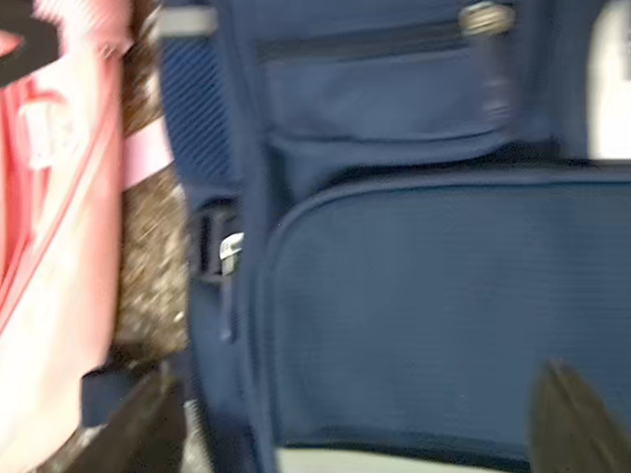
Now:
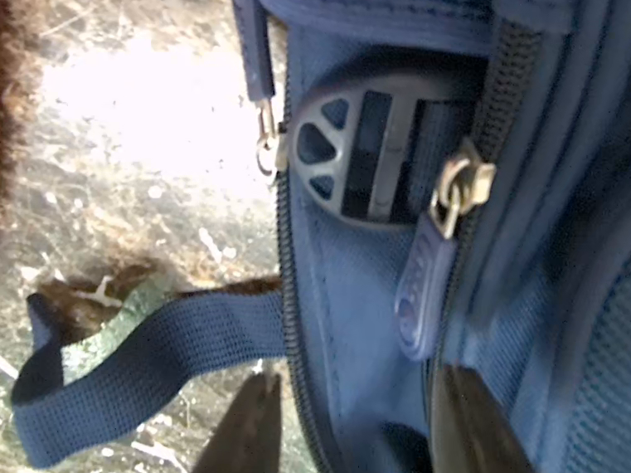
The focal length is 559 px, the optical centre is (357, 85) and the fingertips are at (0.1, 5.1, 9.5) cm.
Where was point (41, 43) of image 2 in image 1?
[137, 244]
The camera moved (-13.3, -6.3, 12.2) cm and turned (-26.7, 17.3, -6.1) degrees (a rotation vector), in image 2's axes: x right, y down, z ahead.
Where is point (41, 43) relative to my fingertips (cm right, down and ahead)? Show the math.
Same point in image 1: (137, 244)
Lens distortion: small
With the camera's turn undone = (137, 244) rotated by (26.7, -17.3, 6.1) degrees = (-93, -58)
Shift in x = -93 - 41 = -134 px
Pixels from centre = -93 - 357 = -450 px
Depth = (focal length · move right - pixels from centre · move ahead) / shift = (559 · (-13.3) - (-450) · 12.2) / (-134) = (-7434.7 - (-5490)) / (-134) = -1944.7 / (-134) = 14.5 cm
Right of the camera = (x - centre x) · depth / focal length = (41 - 357) · 14.5 / 559 = -8.2 cm
Down from the camera = (y - centre y) · depth / focal length = (43 - 85) · 14.5 / 559 = -1.1 cm
Offset = (right, down, depth) - fingertips = (-8.2, -1.1, 14.5) - (0.1, 5.1, 9.5) = (-8.3, -6.2, 5.0) cm
Between the fingers? no
